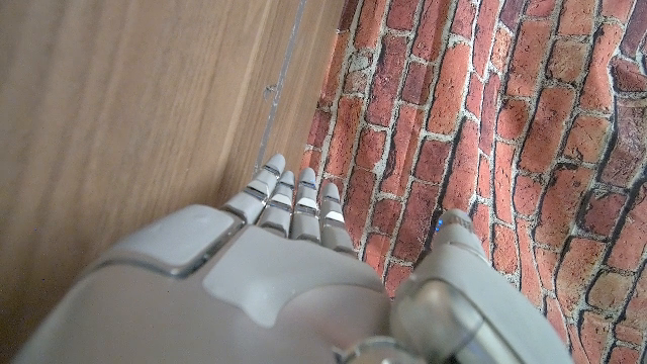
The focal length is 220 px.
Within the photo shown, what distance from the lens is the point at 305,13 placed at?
0.300 m

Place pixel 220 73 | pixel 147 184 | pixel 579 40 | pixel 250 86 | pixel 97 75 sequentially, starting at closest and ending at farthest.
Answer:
pixel 97 75, pixel 147 184, pixel 220 73, pixel 250 86, pixel 579 40

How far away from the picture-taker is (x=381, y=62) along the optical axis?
1.686 ft

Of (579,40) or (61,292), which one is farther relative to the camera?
(579,40)

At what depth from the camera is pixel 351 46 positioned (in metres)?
0.530

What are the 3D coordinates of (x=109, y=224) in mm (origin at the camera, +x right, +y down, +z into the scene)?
(-103, 15, 107)

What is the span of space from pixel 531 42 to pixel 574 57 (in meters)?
0.089

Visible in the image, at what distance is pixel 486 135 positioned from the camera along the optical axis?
1.707ft

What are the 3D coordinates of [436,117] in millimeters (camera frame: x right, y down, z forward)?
(237, -145, 489)

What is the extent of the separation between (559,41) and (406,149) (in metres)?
0.416

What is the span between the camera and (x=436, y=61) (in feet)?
1.615

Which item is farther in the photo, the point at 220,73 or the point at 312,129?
the point at 312,129

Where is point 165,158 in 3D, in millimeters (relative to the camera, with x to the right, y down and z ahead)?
(-93, -17, 129)

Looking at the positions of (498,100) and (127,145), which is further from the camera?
(498,100)

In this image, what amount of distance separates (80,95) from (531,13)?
2.716 ft

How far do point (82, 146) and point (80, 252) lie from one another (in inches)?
1.69

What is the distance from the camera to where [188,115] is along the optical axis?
138mm

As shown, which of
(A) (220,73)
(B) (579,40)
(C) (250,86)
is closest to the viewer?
(A) (220,73)

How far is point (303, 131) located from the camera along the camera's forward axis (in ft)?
1.528

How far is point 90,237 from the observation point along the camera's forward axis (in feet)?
0.326

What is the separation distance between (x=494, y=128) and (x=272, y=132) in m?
0.541

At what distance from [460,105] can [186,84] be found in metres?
0.517

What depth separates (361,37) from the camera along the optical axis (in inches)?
20.66
